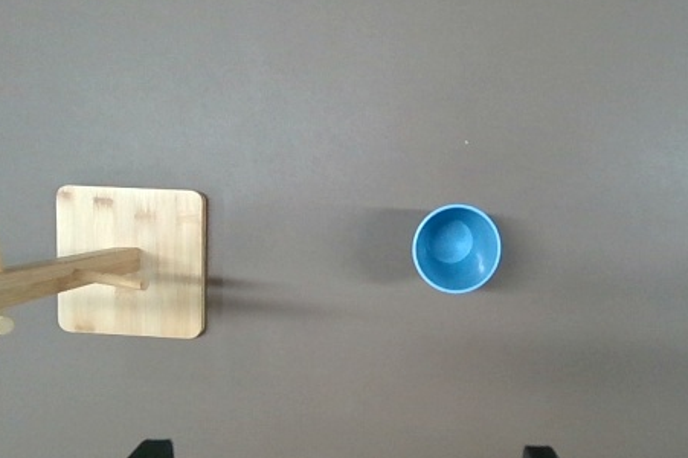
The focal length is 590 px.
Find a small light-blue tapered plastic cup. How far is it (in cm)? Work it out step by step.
Location: (458, 240)
Edge pixels: (412, 249), (501, 249)
Apparent span = 501 − 412 = 89 px
Actual span ≈ 8.6 cm
Depth = focal length × actual span / apparent span = 590 × 8.6 / 89 = 57.0 cm
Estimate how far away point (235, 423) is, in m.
0.656
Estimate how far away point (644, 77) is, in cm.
60.5
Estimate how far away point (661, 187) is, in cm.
61.5
